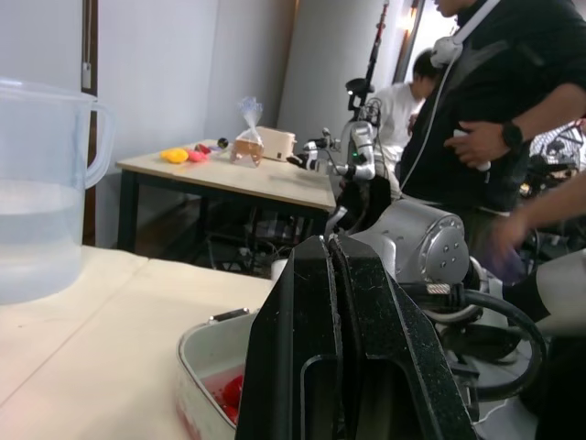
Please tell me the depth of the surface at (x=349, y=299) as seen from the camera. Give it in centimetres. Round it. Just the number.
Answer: 7
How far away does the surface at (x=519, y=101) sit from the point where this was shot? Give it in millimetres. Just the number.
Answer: 909
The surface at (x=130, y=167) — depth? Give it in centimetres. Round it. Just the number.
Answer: 123
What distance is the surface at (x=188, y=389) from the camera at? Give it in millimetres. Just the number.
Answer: 290
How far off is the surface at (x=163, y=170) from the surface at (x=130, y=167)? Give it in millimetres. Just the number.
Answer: 108
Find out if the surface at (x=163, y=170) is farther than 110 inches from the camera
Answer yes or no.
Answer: no
